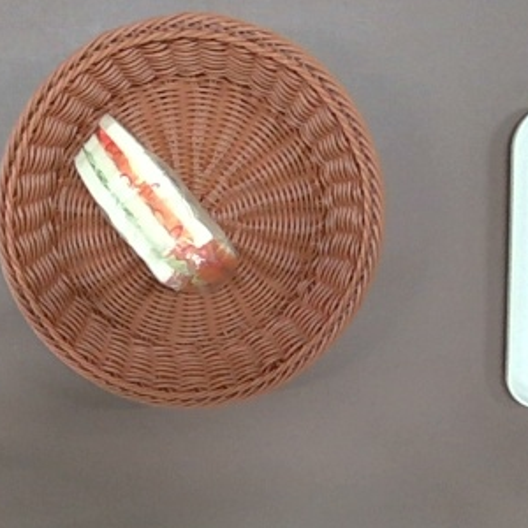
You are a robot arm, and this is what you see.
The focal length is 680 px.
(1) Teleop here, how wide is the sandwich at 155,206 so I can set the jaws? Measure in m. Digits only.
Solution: 0.051
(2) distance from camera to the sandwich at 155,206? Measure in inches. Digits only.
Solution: 18.1
